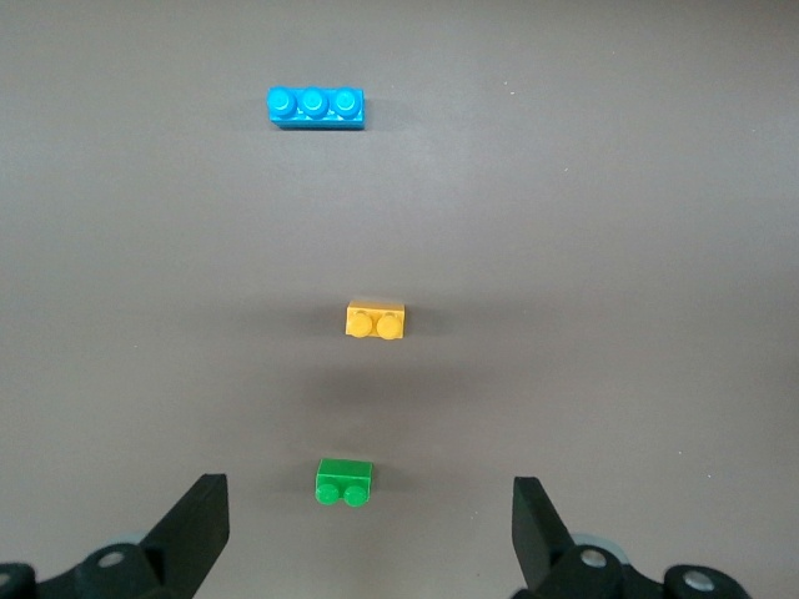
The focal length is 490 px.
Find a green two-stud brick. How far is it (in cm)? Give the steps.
Location: (343, 482)
Opposite edges: (315, 480), (371, 485)
Apparent size = √((371 − 315)² + (485 − 480)²) = 56 px
Actual size ≈ 6.6 cm
Depth = focal length × actual size ÷ apparent size = 490 × 6.6 ÷ 56 = 57.8 cm
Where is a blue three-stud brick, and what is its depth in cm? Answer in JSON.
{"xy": [315, 107], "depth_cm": 47.7}
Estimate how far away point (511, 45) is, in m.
0.509
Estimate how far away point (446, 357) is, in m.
0.576
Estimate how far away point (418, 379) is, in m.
0.580
